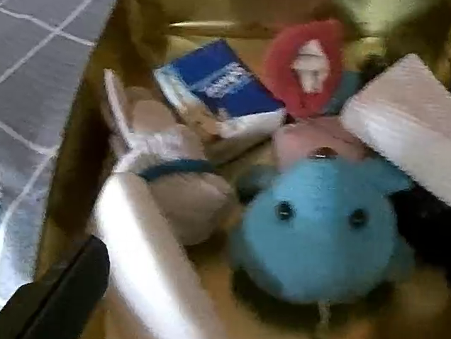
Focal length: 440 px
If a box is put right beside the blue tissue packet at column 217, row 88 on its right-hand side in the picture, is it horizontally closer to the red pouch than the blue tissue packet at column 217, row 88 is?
yes
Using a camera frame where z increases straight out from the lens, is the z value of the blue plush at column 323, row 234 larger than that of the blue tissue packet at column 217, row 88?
no
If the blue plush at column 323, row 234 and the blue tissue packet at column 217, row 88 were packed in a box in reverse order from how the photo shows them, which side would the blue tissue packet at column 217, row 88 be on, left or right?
right
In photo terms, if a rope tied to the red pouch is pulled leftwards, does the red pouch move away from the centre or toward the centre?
toward the centre
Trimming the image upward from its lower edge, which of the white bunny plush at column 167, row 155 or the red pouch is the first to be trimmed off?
the white bunny plush
